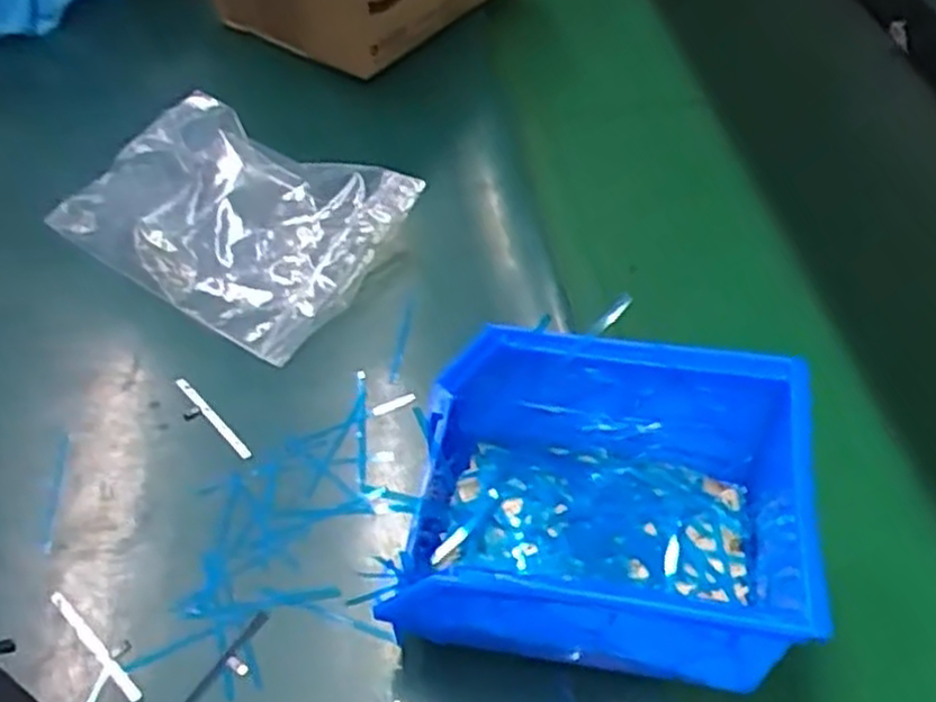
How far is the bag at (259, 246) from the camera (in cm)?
47.3
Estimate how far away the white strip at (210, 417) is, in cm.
39.8
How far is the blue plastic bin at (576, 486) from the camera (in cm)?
31.6
